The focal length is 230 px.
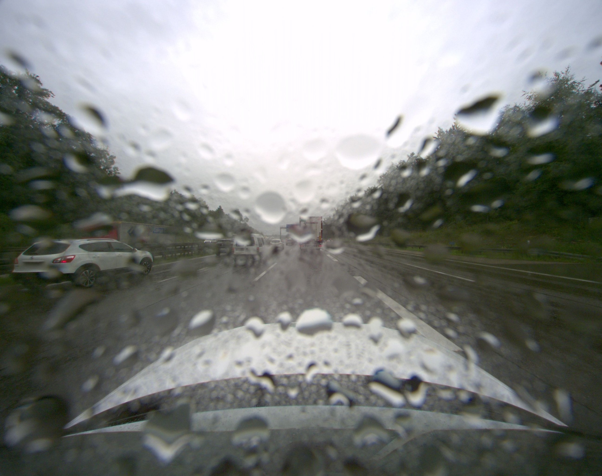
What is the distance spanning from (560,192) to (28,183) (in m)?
60.4

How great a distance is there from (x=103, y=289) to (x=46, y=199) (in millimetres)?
50019

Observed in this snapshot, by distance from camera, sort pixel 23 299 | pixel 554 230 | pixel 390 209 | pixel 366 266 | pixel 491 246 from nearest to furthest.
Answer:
pixel 23 299, pixel 366 266, pixel 554 230, pixel 491 246, pixel 390 209

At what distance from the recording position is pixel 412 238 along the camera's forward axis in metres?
34.9

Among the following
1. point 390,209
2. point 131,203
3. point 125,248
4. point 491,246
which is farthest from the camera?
point 131,203

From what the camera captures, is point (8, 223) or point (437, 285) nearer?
point (437, 285)

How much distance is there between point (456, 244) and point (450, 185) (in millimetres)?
12646

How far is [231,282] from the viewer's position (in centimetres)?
1382

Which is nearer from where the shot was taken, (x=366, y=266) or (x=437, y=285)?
(x=437, y=285)

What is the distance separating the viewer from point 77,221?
48.3 m

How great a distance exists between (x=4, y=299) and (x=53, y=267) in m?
1.28

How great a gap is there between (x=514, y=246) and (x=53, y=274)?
26322mm

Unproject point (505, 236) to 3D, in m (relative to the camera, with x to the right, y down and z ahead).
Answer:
(16.98, -0.01, 19.11)

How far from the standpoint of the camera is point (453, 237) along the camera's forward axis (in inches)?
1011

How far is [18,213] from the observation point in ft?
119

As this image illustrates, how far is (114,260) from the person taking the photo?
27.3 feet

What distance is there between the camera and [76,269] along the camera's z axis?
694 cm

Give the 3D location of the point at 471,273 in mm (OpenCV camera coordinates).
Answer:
(6907, 1499, 9373)

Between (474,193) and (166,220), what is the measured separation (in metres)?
80.3

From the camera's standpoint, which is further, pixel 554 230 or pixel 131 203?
pixel 131 203

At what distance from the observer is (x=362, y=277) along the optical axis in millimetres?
8580

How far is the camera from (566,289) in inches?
251

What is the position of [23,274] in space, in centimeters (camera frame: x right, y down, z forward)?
(-777, 102, 620)
